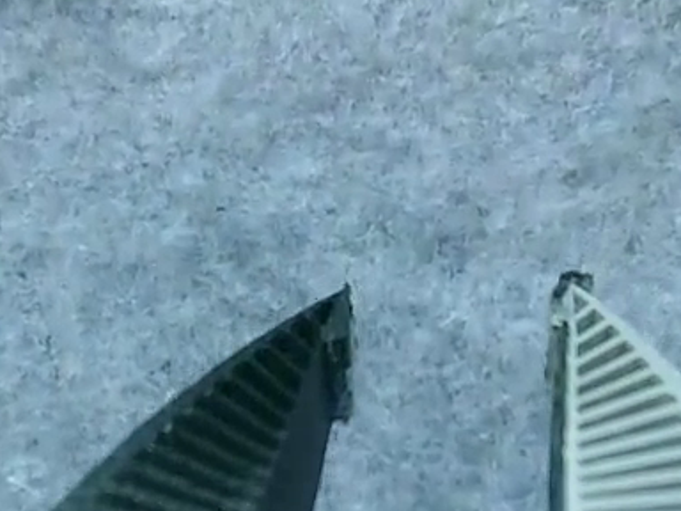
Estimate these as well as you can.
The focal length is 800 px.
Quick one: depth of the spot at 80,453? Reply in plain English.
It's roughly 5.9 inches from the lens.
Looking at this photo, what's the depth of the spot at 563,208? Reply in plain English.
I'd say 5.5 inches.
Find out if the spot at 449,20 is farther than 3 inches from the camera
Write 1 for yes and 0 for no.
1
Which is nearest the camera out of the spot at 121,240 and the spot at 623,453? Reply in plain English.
The spot at 623,453 is nearer the lens.
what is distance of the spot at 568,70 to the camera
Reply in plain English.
About 5.5 inches from the camera.
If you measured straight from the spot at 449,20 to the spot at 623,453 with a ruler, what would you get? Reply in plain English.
Somewhere around 3.3 inches.
